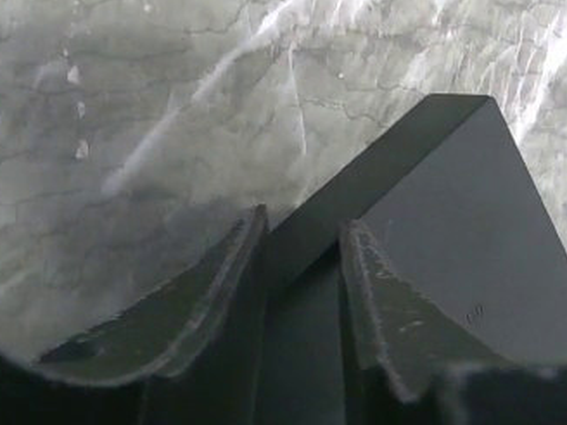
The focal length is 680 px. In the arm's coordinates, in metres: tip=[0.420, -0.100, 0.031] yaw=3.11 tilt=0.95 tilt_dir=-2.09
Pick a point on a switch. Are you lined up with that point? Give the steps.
Switch: pixel (472, 227)
Going straight down, the gripper lands at: (257, 217)
Offset right in the picture ≈ 0.051 m
Offset up in the picture ≈ -0.003 m
Picture right, in the arm's axes = (cos(yaw), sin(yaw)) = (cos(3.11), sin(3.11)) = (-1.000, 0.032)
Picture up, in the arm's axes = (-sin(yaw), cos(yaw)) = (-0.032, -1.000)
Move = offset right × picture right + offset up × picture up = 0.051 × (-1.000, 0.032) + (-0.003) × (-0.032, -1.000) = (-0.051, 0.005) m
Goal = tip + move = (0.420, -0.100) + (-0.051, 0.005) = (0.369, -0.095) m
Distance to move = √((-0.051)² + 0.005²) = 0.051 m
Lined up (within 0.02 m)? 0.051 ≥ 0.02, so no
